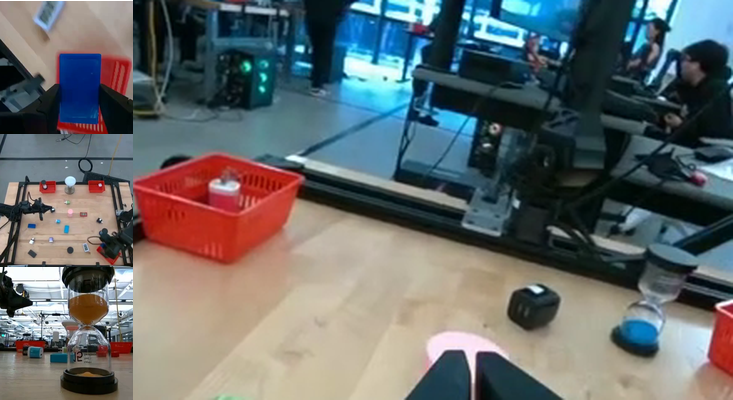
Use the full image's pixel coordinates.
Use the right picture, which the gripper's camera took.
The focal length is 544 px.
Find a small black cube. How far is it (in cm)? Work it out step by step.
Pixel: (532, 306)
Opposite edges: (509, 298), (555, 314)
Size in the image = √((555 − 509)² + (314 − 298)²) = 49 px
True size ≈ 4.6 cm
Distance from the camera = focal length × true size / size in the image = 544 × 4.6 / 49 = 51.1 cm
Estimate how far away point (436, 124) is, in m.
1.19
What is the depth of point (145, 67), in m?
4.36
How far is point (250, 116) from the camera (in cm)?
460.6
